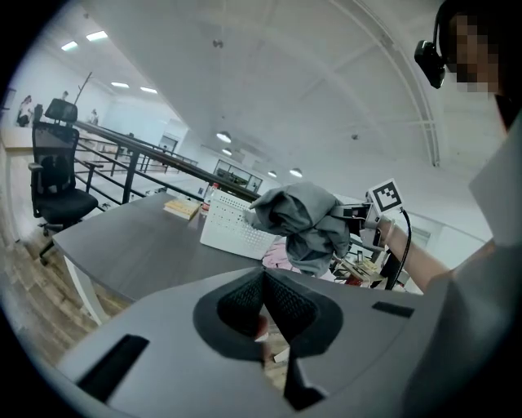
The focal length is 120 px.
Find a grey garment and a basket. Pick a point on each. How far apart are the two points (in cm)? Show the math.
Grey garment: pixel (294, 211), depth ~ 27.0 cm
Basket: pixel (227, 231), depth ~ 50.2 cm
Difference across the image ~ 24.0 cm
Depth difference = 50.2 - 27.0 = 23.2 cm
Total distance = sqrt(difference across the image**2 + depth difference**2) = sqrt(24.0**2 + 23.2**2) = 33.4 cm
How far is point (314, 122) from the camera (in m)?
3.055
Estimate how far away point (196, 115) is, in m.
3.410
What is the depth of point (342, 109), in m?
2.196
